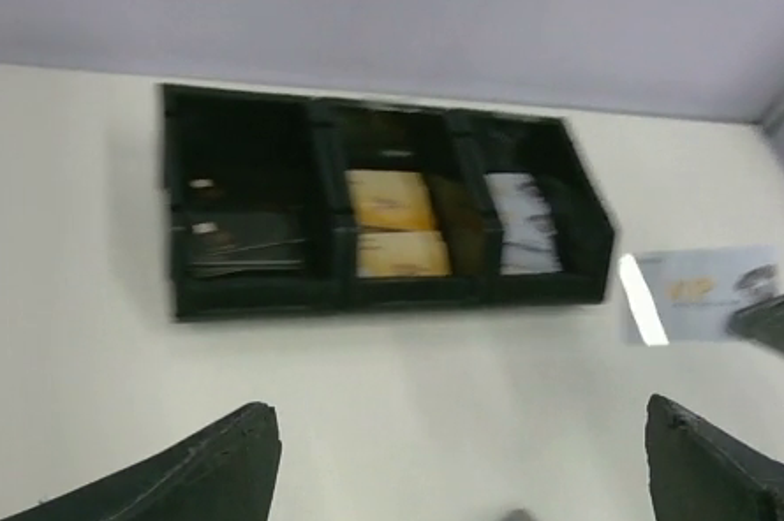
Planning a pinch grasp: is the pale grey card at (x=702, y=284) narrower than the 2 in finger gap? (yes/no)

No.

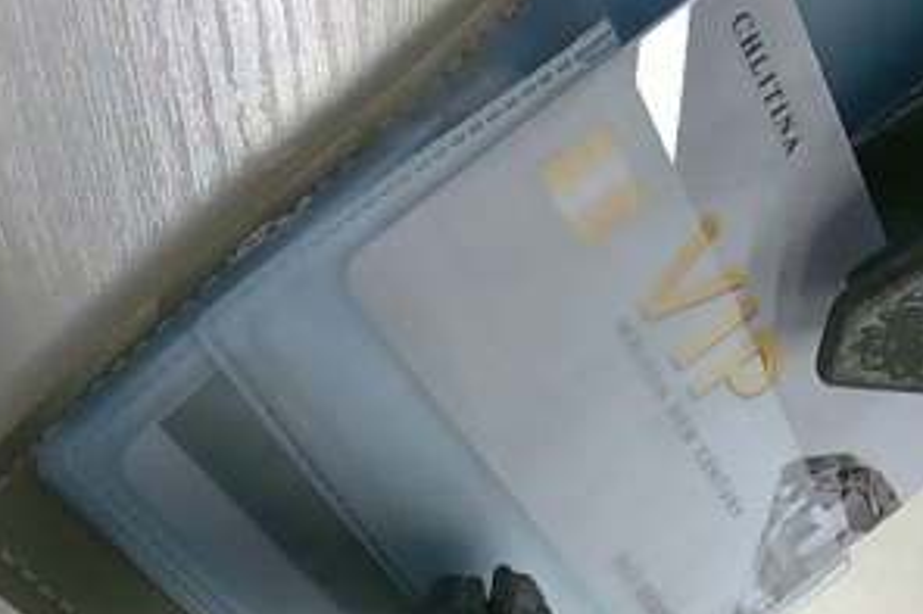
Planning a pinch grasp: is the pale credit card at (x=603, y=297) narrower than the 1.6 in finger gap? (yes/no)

No.

